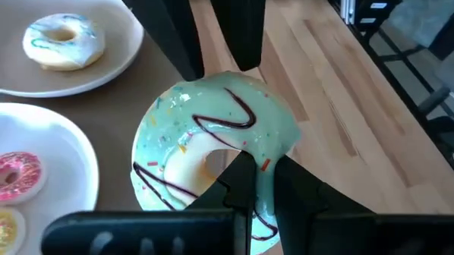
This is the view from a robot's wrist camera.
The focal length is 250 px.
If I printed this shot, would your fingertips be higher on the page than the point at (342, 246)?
yes

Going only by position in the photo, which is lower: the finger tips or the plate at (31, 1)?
the finger tips

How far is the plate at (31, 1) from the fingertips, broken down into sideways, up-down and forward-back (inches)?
12.1 to the left, 3.8 up, 10.9 forward

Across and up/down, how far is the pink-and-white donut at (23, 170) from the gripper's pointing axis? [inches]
8.3 to the left, 2.5 down

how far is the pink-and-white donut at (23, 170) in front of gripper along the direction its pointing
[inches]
3.8

